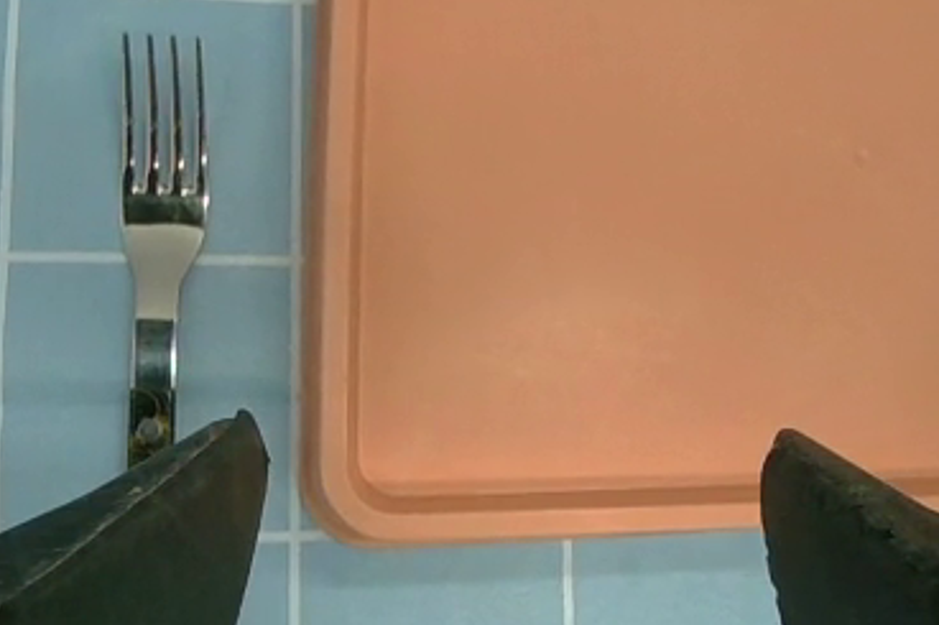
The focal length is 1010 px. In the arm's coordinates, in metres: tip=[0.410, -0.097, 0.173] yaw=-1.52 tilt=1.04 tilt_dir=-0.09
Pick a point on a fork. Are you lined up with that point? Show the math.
Fork: at (164, 197)
Where the gripper would land if lowered straight down: (399, 464)
Gap right in the image ≈ -0.069 m
Gap up in the image ≈ 0.077 m
Image right, in the arm's axes = (cos(yaw), sin(yaw)) = (cos(-1.52), sin(-1.52)) = (0.051, -0.999)
Image up, in the arm's axes = (-sin(yaw), cos(yaw)) = (0.999, 0.051)
Move = gap right × image right + gap up × image up = -0.069 × (0.051, -0.999) + 0.077 × (0.999, 0.051) = (0.073, 0.073) m
New position = tip + move = (0.410, -0.097) + (0.073, 0.073) = (0.483, -0.024) m
Distance to move = √(0.073² + 0.073²) = 0.103 m
Lined up (within 0.02 m)? 0.103 ≥ 0.02, so no
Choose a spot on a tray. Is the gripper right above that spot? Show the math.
Tray: at (879, 126)
Where the gripper would land if lowered straight down: (399, 464)
Gap right in the image ≈ 0.154 m
Gap up in the image ≈ 0.111 m
Image right, in the arm's axes = (cos(yaw), sin(yaw)) = (cos(-1.52), sin(-1.52)) = (0.051, -0.999)
Image up, in the arm's axes = (-sin(yaw), cos(yaw)) = (0.999, 0.051)
Move = gap right × image right + gap up × image up = 0.154 × (0.051, -0.999) + 0.111 × (0.999, 0.051) = (0.119, -0.148) m
New position = tip + move = (0.410, -0.097) + (0.119, -0.148) = (0.529, -0.245) m
Distance to move = √(0.119² + (-0.148)²) = 0.190 m
Lined up (within 0.02 m)? 0.190 ≥ 0.02, so no
